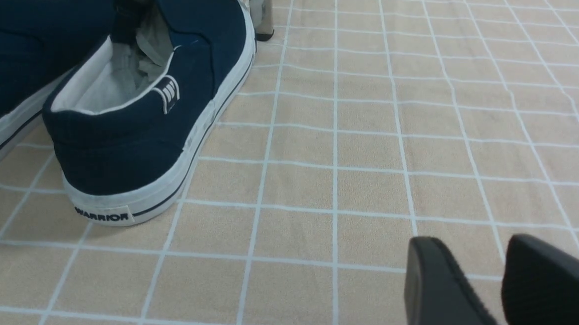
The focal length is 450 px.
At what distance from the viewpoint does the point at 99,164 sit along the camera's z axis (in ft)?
0.77

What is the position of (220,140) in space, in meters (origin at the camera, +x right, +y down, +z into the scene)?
(-0.049, -0.016, 0.323)

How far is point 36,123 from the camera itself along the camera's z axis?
0.33 m

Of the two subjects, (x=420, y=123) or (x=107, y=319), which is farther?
(x=420, y=123)

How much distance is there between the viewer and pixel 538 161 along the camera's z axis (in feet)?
1.03

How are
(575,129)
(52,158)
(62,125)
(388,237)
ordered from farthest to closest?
(575,129), (52,158), (388,237), (62,125)

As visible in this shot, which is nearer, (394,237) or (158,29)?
(394,237)

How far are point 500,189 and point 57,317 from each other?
268 mm

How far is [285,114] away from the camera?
346mm

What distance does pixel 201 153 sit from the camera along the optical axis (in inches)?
12.33

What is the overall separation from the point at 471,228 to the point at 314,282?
0.336 feet

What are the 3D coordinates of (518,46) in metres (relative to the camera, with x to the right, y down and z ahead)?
(0.217, -0.110, 0.428)

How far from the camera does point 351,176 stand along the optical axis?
0.30m

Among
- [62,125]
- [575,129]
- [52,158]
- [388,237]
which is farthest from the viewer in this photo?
[575,129]

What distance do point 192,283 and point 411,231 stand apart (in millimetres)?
129

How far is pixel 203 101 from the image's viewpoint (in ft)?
1.00

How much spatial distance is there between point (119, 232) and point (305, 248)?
0.11 meters

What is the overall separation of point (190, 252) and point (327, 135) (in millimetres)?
133

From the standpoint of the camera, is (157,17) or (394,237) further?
(157,17)

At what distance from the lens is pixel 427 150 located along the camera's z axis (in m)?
0.32

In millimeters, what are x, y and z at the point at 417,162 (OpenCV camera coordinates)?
(88, 0, 309)

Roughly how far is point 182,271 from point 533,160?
0.806ft

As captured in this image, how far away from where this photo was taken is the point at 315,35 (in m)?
0.43
